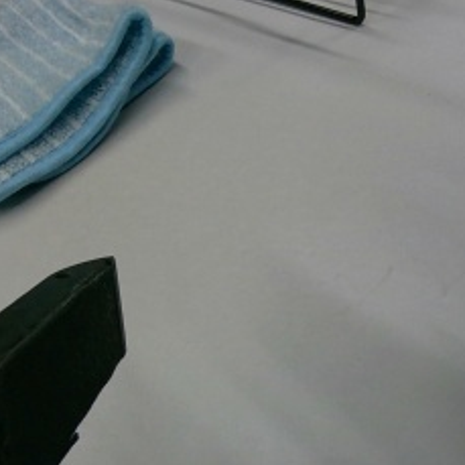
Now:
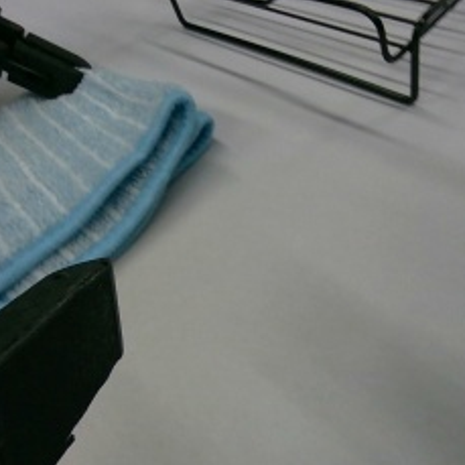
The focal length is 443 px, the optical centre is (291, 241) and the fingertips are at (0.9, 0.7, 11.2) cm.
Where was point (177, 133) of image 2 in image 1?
[135, 49]
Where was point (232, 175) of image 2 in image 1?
[191, 93]
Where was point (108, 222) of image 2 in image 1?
[68, 130]
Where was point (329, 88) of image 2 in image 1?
[280, 13]
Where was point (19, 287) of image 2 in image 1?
out of view
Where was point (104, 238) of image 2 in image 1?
[64, 144]
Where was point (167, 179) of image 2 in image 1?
[125, 93]
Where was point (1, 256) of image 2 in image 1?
out of view
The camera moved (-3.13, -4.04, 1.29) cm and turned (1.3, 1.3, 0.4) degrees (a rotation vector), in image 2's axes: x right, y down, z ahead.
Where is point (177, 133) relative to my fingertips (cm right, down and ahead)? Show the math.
In image 1: (135, 49)
Lens distortion: small
Corrected for the turn = (135, 49) rotated by (-1.3, -1.3, -0.4) degrees = (124, 60)
Disparity in y = 60 - 133 = -73 px
Pixels from centre = 60 - 241 = -181 px
Depth = (focal length · move down - pixels from centre · move ahead) / disparity = (443 · (-4.04) - (-181) · 1.29) / (-73) = (-1789.72 - (-233.49)) / (-73) = -1556.23 / (-73) = 21.3 cm
Right of the camera = (x - centre x) · depth / focal length = (177 - 291) · 21.3 / 443 = -5.5 cm
Down from the camera = (y - centre y) · depth / focal length = (133 - 241) · 21.3 / 443 = -5.2 cm
From the fingertips = (right, down, depth) - fingertips = (-5.5, -5.2, 21.3) - (0.9, 0.7, 11.2) = (-6.4, -5.9, 10.1) cm
If I closed now, would that point be between the fingertips? no
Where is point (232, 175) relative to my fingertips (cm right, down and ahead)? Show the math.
In image 1: (191, 93)
Lens distortion: small
Corrected for the turn = (191, 93) rotated by (-1.3, -1.3, -0.4) degrees = (180, 104)
Disparity in y = 104 - 175 = -71 px
Pixels from centre = 104 - 241 = -137 px
Depth = (focal length · move down - pixels from centre · move ahead) / disparity = (443 · (-4.04) - (-137) · 1.29) / (-71) = (-1789.72 - (-176.73)) / (-71) = -1612.99 / (-71) = 22.7 cm
Right of the camera = (x - centre x) · depth / focal length = (232 - 291) · 22.7 / 443 = -3.0 cm
Down from the camera = (y - centre y) · depth / focal length = (175 - 241) · 22.7 / 443 = -3.4 cm
From the fingertips = (right, down, depth) - fingertips = (-3.0, -3.4, 22.7) - (0.9, 0.7, 11.2) = (-3.9, -4.1, 11.5) cm
If I closed now, would that point be between the fingertips? no
